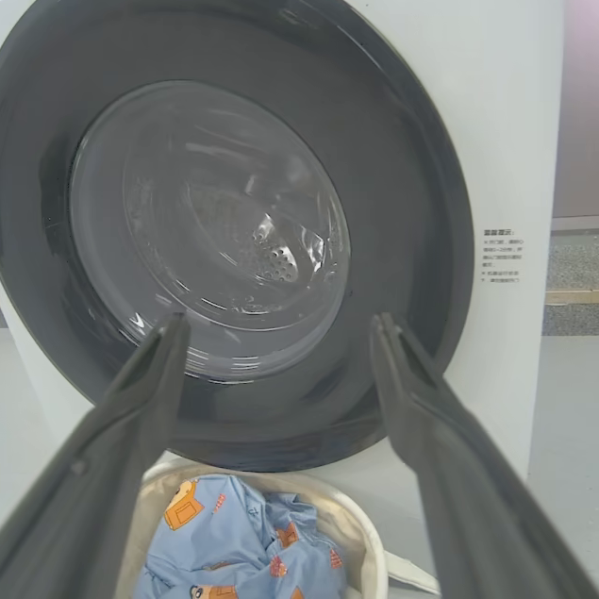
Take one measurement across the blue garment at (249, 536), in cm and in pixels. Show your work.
Real size ≈ 17.7 cm
Edge pixels: (154, 536), (325, 536)
Apparent size = 325 − 154 = 171 px
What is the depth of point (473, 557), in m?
0.06
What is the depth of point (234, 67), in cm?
36.2
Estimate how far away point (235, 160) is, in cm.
43.7
